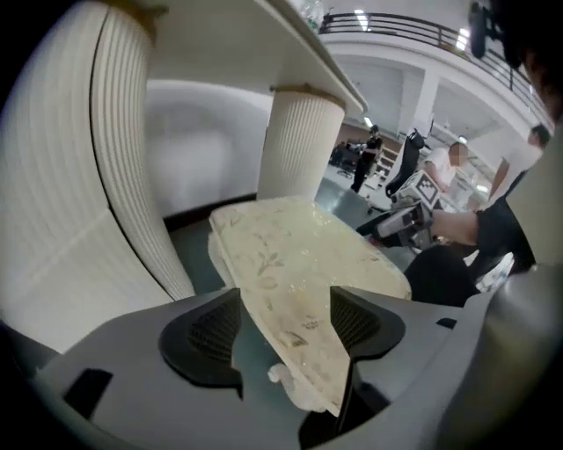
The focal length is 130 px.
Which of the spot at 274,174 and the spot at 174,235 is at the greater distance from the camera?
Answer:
Ranking the spot at 274,174 and the spot at 174,235 by depth, the farther comes out as the spot at 174,235.
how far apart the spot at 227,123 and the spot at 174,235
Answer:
The spot at 227,123 and the spot at 174,235 sit about 66.1 cm from each other.
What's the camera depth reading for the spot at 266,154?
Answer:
The range from the camera to the spot at 266,154 is 48.7 cm.
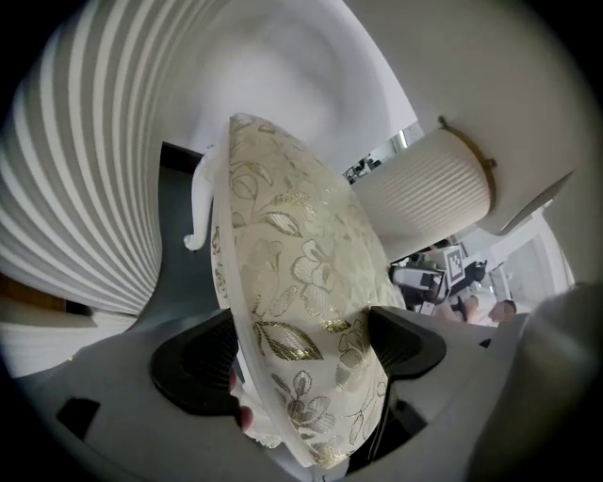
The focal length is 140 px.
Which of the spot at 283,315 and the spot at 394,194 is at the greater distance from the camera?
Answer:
Ranking the spot at 283,315 and the spot at 394,194 by depth, the farther comes out as the spot at 394,194.
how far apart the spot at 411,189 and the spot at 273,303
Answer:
The spot at 411,189 and the spot at 273,303 sit about 35.5 cm from each other.
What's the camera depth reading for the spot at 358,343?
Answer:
The range from the camera to the spot at 358,343 is 9.5 cm.
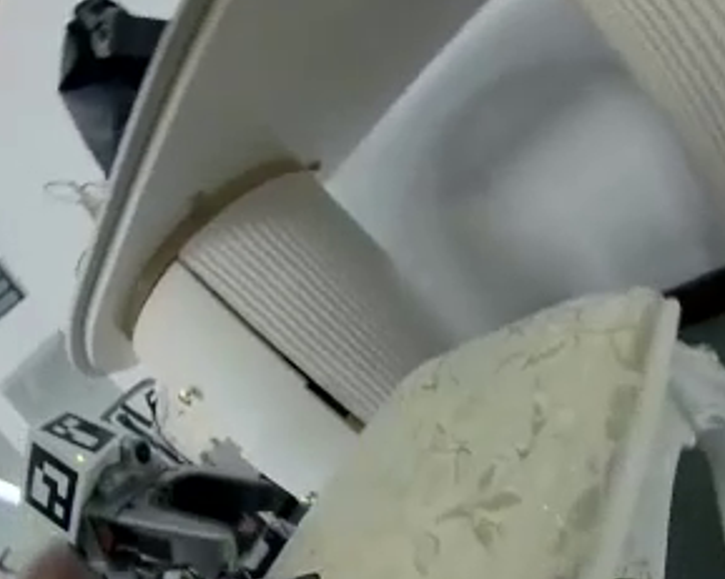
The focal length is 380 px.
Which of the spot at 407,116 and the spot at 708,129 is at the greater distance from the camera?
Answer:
Ranking the spot at 407,116 and the spot at 708,129 by depth, the farther comes out as the spot at 407,116.
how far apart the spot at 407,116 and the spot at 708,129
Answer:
The spot at 407,116 and the spot at 708,129 sit about 63.5 cm from each other.
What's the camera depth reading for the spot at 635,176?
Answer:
The range from the camera to the spot at 635,176 is 59.2 cm.
